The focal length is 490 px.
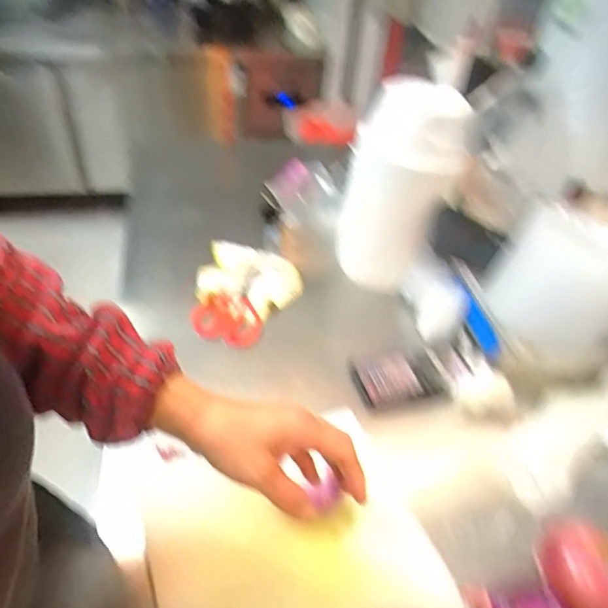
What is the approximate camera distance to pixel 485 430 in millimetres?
654

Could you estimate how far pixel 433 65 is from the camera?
1.460 m

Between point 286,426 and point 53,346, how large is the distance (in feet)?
0.562

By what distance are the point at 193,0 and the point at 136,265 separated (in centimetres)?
166.0

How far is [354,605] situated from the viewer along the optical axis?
452mm

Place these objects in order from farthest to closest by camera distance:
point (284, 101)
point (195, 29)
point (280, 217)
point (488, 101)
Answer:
point (195, 29), point (284, 101), point (280, 217), point (488, 101)

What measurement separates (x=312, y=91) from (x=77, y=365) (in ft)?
6.048

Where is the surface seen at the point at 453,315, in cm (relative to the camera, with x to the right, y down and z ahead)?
(22.9, 1.8, 75.0)

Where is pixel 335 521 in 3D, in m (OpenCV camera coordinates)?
(0.033, 0.230, 0.517)

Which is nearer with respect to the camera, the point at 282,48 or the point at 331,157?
the point at 331,157

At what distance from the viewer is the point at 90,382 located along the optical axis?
0.338 metres

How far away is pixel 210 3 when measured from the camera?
7.141 ft

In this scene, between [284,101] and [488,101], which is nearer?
[488,101]

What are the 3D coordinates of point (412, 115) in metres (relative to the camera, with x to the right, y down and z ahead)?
(0.161, -0.280, 0.724)

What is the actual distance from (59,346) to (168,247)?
93.0cm

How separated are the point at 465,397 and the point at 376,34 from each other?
1609 millimetres

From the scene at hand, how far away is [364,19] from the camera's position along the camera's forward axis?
1925 millimetres

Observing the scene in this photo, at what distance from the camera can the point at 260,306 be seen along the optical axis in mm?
772

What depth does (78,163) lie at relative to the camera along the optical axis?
2.258m

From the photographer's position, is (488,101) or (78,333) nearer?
(78,333)

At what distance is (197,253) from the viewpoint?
3.902ft

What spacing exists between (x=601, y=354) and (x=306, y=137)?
3.460ft

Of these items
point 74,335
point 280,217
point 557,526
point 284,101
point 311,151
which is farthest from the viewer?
point 284,101
